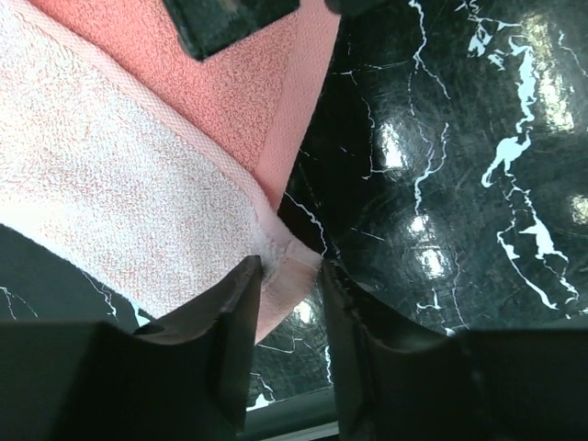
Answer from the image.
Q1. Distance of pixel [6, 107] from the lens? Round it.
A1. about 14 centimeters

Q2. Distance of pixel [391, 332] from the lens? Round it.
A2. about 8 centimeters

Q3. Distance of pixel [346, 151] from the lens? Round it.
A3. about 14 centimeters

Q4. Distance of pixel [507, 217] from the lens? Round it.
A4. about 14 centimeters

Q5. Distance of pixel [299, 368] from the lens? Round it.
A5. about 17 centimeters

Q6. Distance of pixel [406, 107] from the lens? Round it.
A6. about 14 centimeters

